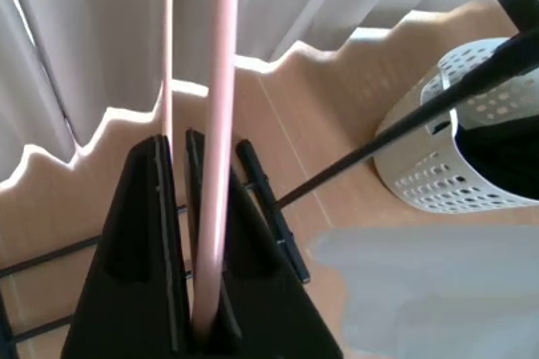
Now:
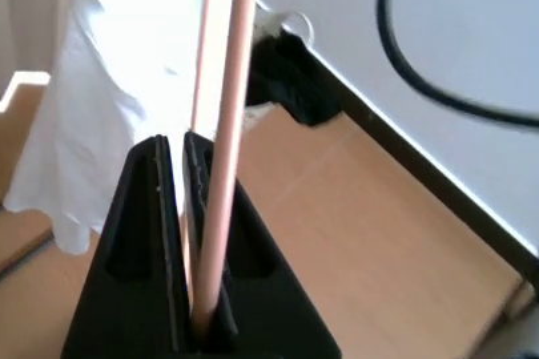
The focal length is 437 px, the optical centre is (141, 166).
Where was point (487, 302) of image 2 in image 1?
out of view
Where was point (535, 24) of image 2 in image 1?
out of view
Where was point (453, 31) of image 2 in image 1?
out of view
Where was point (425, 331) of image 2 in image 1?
out of view
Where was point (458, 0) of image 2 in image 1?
out of view
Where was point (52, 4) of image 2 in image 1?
[309, 6]
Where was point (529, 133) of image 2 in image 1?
out of view
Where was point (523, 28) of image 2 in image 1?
out of view
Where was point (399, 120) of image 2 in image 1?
out of view
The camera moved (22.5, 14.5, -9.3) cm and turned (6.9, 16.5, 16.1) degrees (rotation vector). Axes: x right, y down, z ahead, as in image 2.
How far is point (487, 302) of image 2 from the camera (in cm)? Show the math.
Same point in image 1: out of view, so can't triangulate
Depth: about 133.3 cm
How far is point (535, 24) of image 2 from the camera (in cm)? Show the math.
Same point in image 1: out of view, so can't triangulate
Depth: about 105.8 cm
